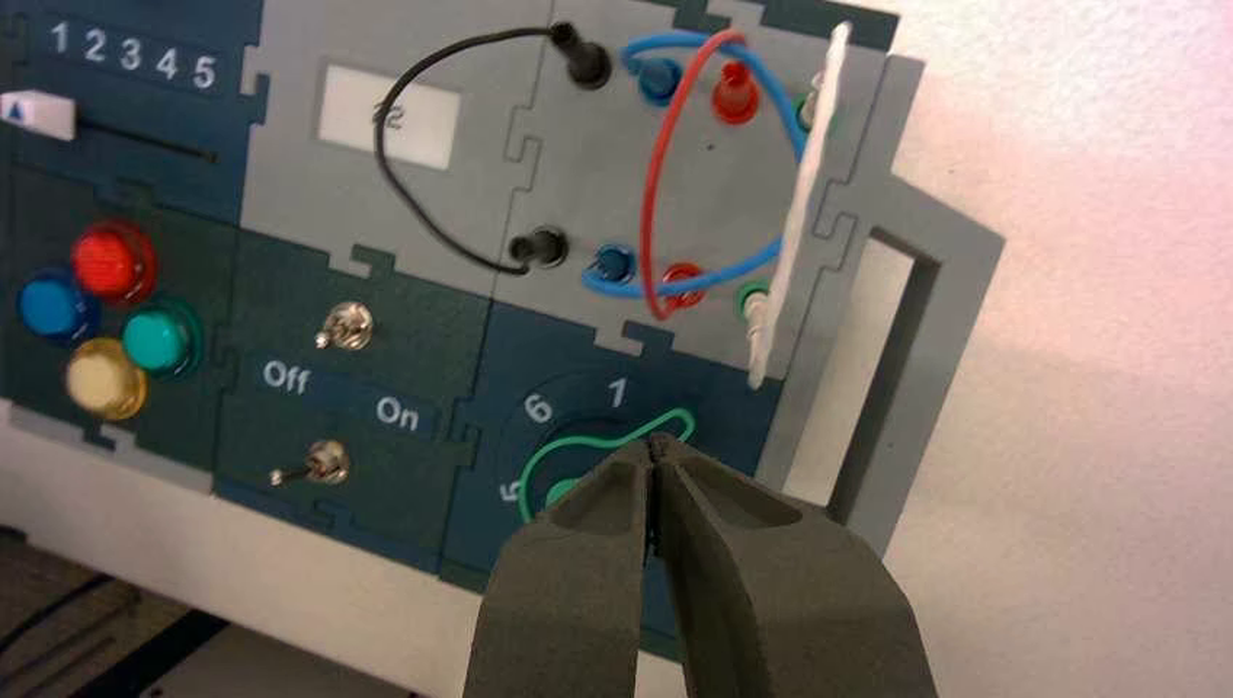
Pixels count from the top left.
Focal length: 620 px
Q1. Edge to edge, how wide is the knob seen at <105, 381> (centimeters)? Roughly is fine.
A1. 3 cm

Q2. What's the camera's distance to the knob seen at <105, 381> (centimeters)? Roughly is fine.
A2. 24 cm

